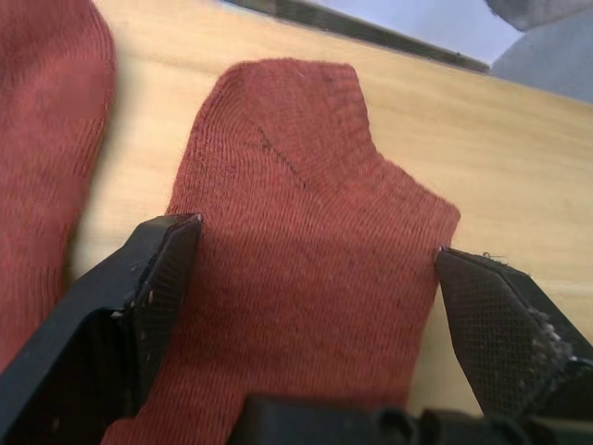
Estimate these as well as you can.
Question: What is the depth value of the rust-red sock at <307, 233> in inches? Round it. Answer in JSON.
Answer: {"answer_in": 4}

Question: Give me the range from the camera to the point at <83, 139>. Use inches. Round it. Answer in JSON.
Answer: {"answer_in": 4}

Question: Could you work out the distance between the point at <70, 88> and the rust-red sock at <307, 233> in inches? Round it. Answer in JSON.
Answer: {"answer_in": 3}

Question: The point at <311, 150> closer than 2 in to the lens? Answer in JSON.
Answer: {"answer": false}

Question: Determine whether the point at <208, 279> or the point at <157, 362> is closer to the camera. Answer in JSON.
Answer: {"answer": "point at <157, 362>"}

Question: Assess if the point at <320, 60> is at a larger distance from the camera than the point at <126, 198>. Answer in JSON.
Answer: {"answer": true}

